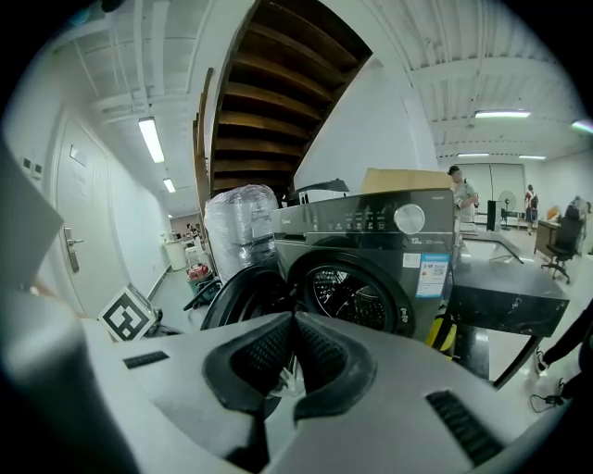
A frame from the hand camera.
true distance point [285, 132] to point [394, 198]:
1.6 m.
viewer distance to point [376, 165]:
1.2 m.
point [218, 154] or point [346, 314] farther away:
Point [218, 154].
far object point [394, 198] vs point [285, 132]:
Point [285, 132].
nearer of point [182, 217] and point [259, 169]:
Point [259, 169].
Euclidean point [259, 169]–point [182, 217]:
3.8 m.
